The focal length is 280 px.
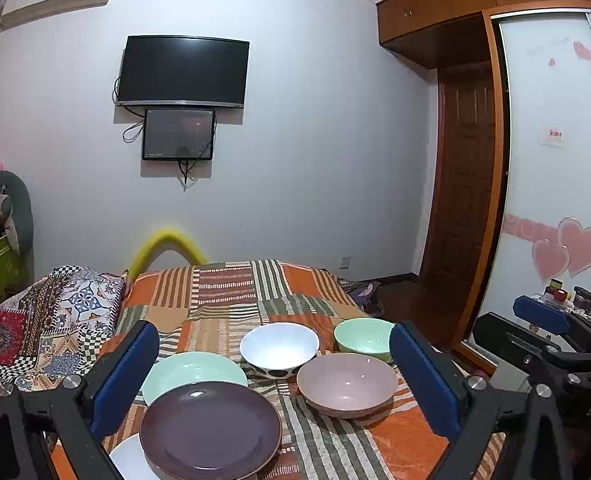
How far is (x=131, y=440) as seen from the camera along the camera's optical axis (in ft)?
0.84

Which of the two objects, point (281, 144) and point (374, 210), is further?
point (374, 210)

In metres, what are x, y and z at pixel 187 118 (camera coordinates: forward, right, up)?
(1.317, -0.575, 0.661)

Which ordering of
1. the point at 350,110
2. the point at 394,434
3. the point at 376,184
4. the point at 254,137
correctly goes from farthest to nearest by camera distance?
the point at 376,184
the point at 350,110
the point at 254,137
the point at 394,434

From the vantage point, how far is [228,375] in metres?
0.45

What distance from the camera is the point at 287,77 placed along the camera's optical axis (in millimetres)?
1557

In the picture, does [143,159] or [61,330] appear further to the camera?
[143,159]

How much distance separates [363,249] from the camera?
7.139 ft

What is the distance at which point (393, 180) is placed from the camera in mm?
2135

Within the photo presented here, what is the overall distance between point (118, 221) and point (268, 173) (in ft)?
3.13

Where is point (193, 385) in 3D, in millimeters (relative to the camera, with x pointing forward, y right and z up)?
(374, -159, -231)

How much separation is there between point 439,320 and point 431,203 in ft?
3.40

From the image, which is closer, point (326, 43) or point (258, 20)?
point (258, 20)

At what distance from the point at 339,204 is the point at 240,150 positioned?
2.633 feet

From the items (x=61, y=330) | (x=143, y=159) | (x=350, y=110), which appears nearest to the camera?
(x=61, y=330)

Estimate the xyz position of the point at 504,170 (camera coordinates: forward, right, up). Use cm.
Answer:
(109.1, 107.7, 35.4)

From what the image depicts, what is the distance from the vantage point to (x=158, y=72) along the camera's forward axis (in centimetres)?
117.2

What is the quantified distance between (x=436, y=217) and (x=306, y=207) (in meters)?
1.23

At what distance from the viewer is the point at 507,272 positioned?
1.12m

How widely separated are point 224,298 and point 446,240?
2008 mm

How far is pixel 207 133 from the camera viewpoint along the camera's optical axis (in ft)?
4.55

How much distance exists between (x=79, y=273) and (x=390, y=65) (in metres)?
2.44

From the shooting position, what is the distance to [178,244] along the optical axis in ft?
5.03
